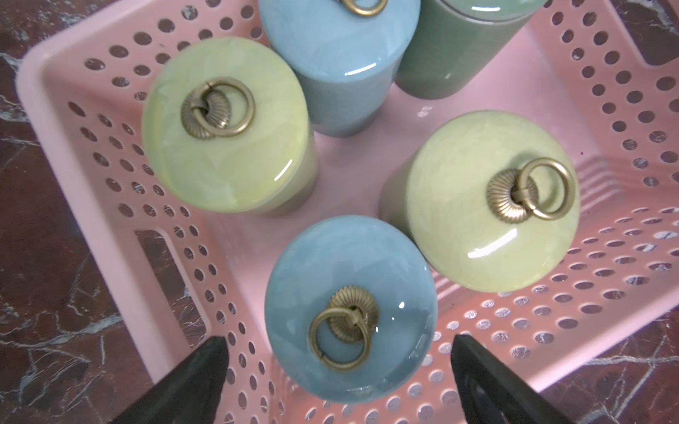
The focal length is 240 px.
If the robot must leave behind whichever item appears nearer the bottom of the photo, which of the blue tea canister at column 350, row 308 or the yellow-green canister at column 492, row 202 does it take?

The yellow-green canister

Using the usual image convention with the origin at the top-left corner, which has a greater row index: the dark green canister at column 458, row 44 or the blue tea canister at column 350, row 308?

The blue tea canister

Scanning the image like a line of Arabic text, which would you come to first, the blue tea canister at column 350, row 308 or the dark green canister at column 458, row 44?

The dark green canister

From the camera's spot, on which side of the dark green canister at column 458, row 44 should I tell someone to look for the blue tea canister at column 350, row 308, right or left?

Left

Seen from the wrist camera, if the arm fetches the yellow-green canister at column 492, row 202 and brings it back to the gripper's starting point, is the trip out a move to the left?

No

